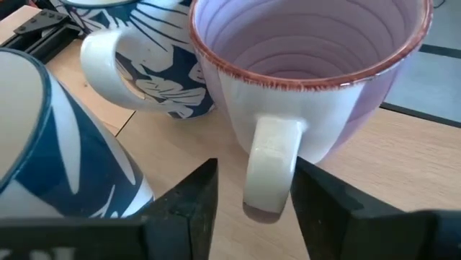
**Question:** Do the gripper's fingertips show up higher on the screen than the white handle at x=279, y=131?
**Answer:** No.

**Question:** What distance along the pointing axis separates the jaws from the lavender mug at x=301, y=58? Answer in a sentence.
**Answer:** Along where the gripper points, the separation between its tips and the lavender mug at x=301, y=58 is 5.0 cm.

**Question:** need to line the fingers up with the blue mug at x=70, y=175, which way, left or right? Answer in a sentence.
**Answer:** Relative to the gripper, the blue mug at x=70, y=175 is on the left.

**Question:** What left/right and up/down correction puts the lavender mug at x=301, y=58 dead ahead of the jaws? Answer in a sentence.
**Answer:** To line the gripper up with the lavender mug at x=301, y=58, it should move 3.2 cm right and 4.7 cm up.

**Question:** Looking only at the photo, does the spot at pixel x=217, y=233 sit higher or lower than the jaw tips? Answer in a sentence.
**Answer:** In the photo, the spot at pixel x=217, y=233 appears lower than the jaw tips.

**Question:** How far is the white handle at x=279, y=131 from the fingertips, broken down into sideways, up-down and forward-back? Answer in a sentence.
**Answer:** The move that takes the tool tip to the white handle at x=279, y=131, in its own frame, is 0.6 cm right, 2.7 cm up and 2.0 cm back.

